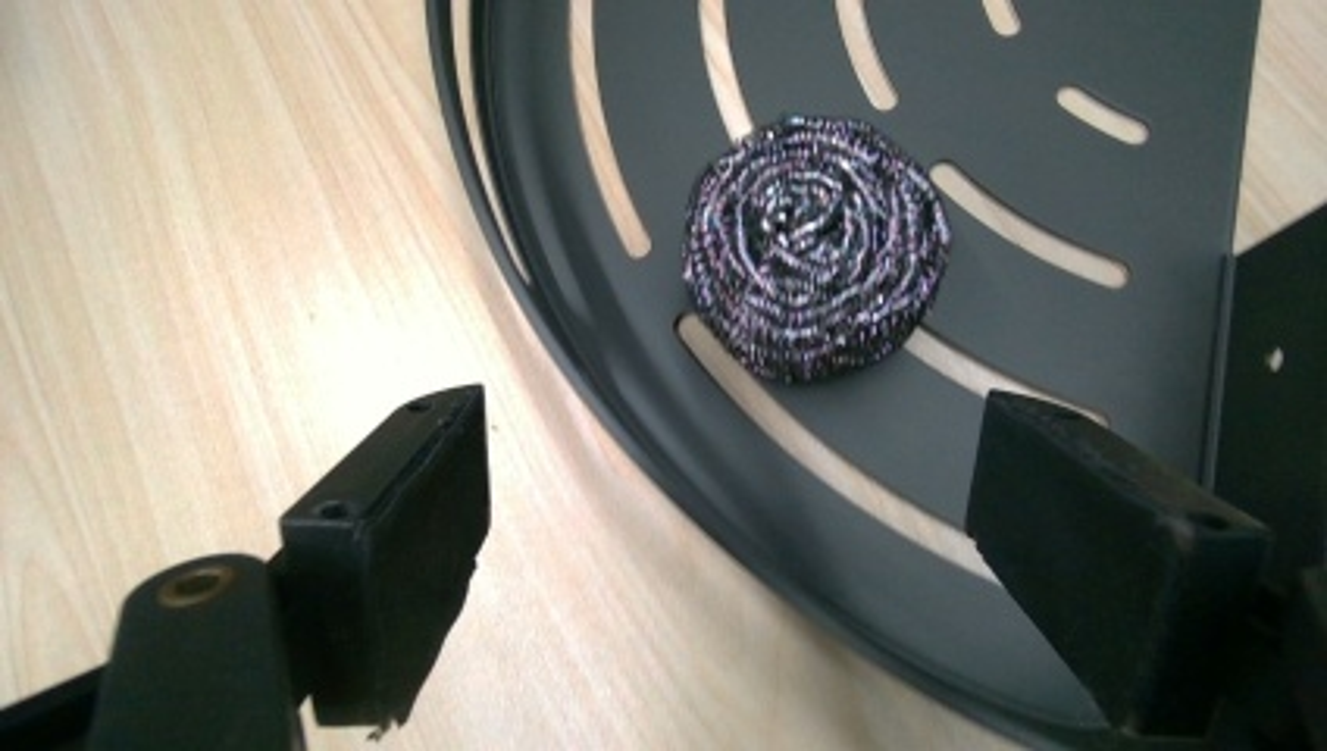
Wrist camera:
Prompt: Determine the 3D coordinates of the coiled steel-wool scourer in the camera frame, defined as x right, y up, z forward, and express them in cm.
Response: [3.2, 2.7, 14.1]

